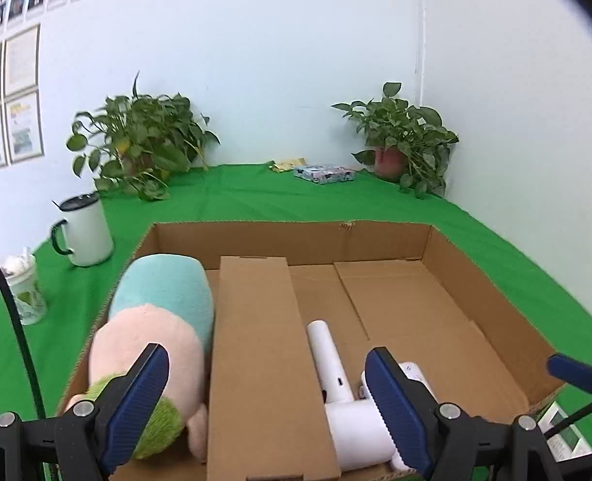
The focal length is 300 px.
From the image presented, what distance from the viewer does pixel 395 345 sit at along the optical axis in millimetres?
330

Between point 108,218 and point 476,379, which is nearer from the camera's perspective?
point 476,379

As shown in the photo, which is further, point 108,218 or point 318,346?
point 108,218

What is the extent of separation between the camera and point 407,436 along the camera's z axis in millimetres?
68

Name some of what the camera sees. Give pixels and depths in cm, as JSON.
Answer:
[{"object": "straw", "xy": [27, 253], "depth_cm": 30.1}, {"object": "white hair dryer", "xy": [326, 353], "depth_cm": 26.9}, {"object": "patterned packet", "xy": [325, 173], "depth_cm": 98.8}, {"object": "long closed cardboard box", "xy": [259, 358], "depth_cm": 22.1}, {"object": "white mug", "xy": [85, 231], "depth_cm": 41.7}, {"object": "wide shallow cardboard tray", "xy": [482, 280], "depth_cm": 36.3}]

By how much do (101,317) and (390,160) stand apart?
1.090 m

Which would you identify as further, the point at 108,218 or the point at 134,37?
the point at 134,37

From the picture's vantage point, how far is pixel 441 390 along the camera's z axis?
0.269 meters

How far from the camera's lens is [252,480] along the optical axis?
13.0cm

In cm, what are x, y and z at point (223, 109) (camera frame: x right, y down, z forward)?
(-28.2, -53.6, 109.0)

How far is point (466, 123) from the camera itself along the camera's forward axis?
0.876m

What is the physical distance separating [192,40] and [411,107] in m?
0.904

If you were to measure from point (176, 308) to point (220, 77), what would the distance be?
109.8cm

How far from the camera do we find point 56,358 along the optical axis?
0.806ft

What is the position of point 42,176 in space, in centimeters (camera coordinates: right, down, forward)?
(-120.0, -34.7, 101.1)

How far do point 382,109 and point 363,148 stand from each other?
0.242m

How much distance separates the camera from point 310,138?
1203 mm

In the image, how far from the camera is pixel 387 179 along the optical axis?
3.694ft
